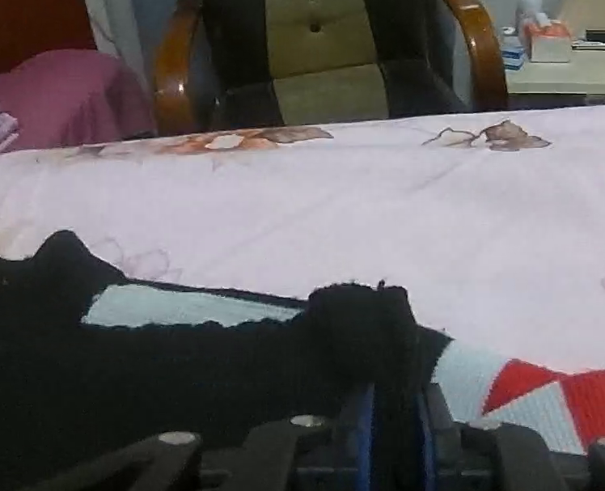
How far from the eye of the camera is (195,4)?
1.15m

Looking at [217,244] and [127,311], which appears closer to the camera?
[127,311]

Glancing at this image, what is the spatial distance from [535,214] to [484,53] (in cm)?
76.9

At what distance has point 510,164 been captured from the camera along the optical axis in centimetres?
25.4

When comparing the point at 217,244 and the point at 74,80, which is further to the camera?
the point at 74,80

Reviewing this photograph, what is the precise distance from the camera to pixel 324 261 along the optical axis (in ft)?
0.74

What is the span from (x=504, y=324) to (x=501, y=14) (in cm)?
140.6

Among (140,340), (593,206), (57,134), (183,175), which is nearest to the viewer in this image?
(140,340)

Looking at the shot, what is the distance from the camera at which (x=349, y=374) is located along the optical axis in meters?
0.15

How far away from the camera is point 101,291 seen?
0.715 feet

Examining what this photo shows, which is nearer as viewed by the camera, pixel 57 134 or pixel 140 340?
pixel 140 340

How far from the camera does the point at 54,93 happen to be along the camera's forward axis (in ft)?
4.46

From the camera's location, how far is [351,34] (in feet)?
3.86

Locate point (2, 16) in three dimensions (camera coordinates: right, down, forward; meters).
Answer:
(-0.877, -0.642, 1.482)

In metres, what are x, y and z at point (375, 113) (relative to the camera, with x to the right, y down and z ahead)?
(0.127, -0.236, 1.058)

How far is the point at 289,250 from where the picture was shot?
235 millimetres

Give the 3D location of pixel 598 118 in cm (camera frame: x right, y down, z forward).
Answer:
(14.7, -6.5, 27.2)

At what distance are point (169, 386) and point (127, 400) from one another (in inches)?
0.49

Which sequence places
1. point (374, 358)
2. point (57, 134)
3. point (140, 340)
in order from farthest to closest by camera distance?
1. point (57, 134)
2. point (140, 340)
3. point (374, 358)

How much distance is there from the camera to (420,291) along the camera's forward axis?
0.677 ft

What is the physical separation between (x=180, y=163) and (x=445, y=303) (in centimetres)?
15.7

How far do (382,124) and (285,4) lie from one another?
37.09 inches

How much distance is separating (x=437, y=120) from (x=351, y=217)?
0.280 feet
